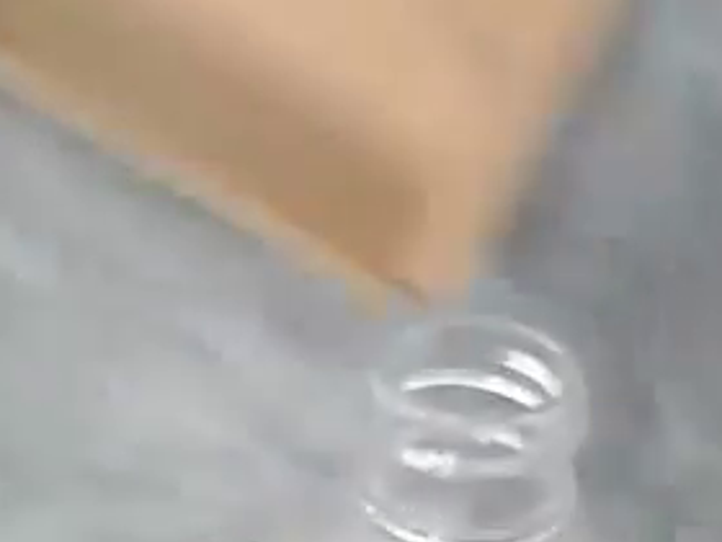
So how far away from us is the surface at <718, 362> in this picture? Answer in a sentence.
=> Seen from the camera, the surface at <718, 362> lies at a depth of 9.5 inches.
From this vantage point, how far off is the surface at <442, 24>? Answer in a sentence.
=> The image puts the surface at <442, 24> at a depth of 9.7 inches.
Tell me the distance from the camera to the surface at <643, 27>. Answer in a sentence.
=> The camera is separated from the surface at <643, 27> by 9.7 inches.
